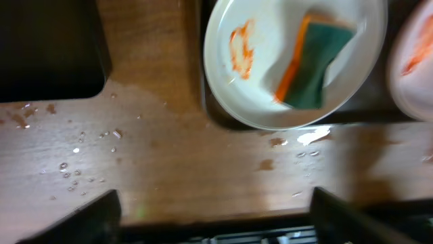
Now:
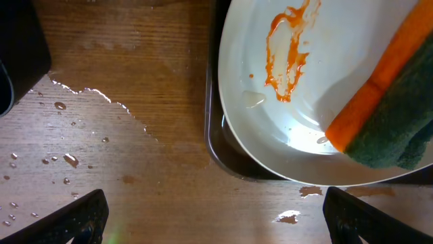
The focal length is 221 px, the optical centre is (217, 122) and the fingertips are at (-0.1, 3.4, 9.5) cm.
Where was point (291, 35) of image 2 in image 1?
[242, 41]
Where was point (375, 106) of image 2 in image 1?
[294, 74]
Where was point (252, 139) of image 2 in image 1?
[231, 105]
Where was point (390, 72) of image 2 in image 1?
[298, 55]
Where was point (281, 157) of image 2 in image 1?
[251, 114]
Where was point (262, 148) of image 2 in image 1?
[239, 109]
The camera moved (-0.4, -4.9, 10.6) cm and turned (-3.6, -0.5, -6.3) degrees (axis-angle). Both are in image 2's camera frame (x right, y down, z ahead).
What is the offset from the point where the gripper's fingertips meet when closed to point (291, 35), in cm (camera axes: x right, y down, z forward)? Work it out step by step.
In image 1: (242, 41)
Lens distortion: small
Without the rotation = (242, 41) rotated by (3.6, 0.5, 6.3) degrees = (254, 28)
Shift in x = 254 − 291 = -37 px
Pixels from centre = 254 − 217 = 37 px
Depth = (focal length × move right − pixels from centre × move ahead) / shift = (221 × (-0.4) − 37 × 10.6) / (-37) = (-88.4 − 392.2) / (-37) = -480.6 / (-37) = 13.0 cm
Right of the camera = (x − centre x) × depth / focal length = (291 − 217) × 13.0 / 221 = 4.4 cm
Down from the camera = (y − centre y) × depth / focal length = (35 − 122) × 13.0 / 221 = -5.1 cm
From the fingertips = (right, down, depth) − fingertips = (4.4, -5.1, 13.0) − (-0.1, 3.4, 9.5) = (4.5, -8.5, 3.5) cm
Would the fingertips close on that exact spot? no
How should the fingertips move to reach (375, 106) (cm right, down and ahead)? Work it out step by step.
In image 1: (294, 74)
Lens distortion: small
Without the rotation = (294, 74) rotated by (3.6, 0.5, 6.3) degrees = (303, 68)
Shift in x = 303 − 375 = -72 px
Pixels from centre = 303 − 217 = 86 px
Depth = (focal length × move right − pixels from centre × move ahead) / shift = (221 × (-0.4) − 86 × 10.6) / (-72) = (-88.4 − 911.6) / (-72) = -1000 / (-72) = 13.9 cm
Right of the camera ≈ 10.1 cm
Down from the camera ≈ -1.0 cm
From the fingertips = (right, down, depth) − fingertips = (10.1, -1.0, 13.9) − (-0.1, 3.4, 9.5) = (10.2, -4.4, 4.4) cm
Would the fingertips close on that exact spot? no
